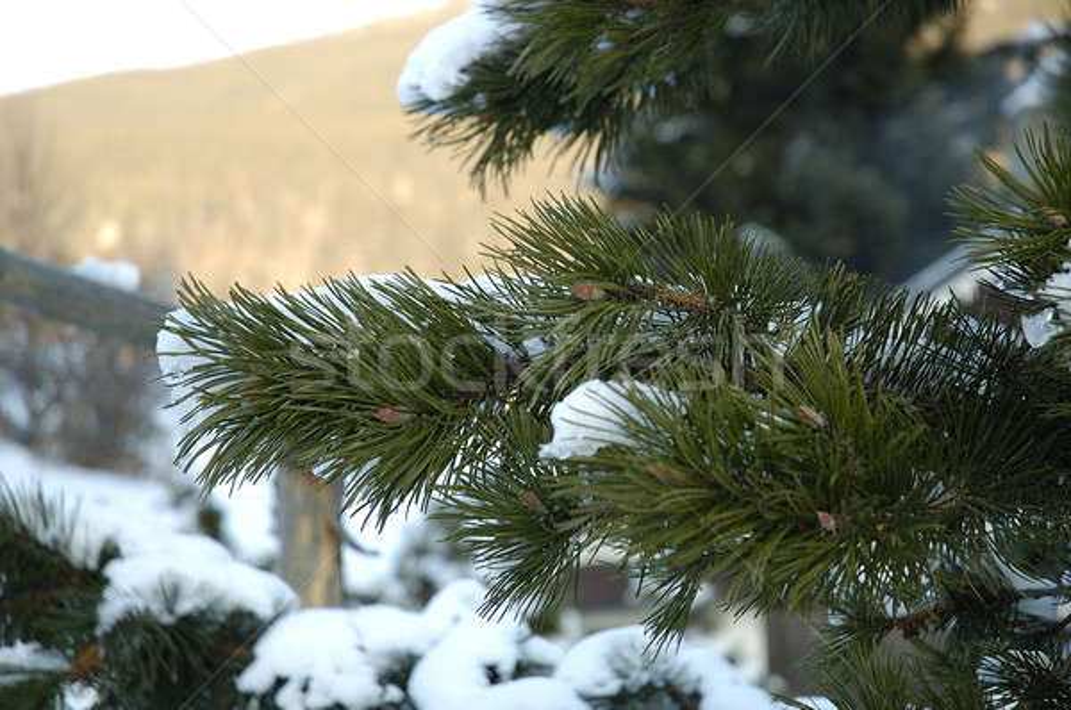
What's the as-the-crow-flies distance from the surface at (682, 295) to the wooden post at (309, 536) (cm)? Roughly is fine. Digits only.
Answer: 155
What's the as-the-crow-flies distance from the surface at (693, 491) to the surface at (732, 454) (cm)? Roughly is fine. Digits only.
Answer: 7
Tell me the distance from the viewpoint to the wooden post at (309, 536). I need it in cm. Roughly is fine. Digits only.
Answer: 319
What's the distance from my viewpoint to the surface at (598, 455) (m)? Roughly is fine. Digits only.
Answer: 1.75
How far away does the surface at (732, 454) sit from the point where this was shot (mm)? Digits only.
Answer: 1744
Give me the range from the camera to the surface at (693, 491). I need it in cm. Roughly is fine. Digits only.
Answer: 172
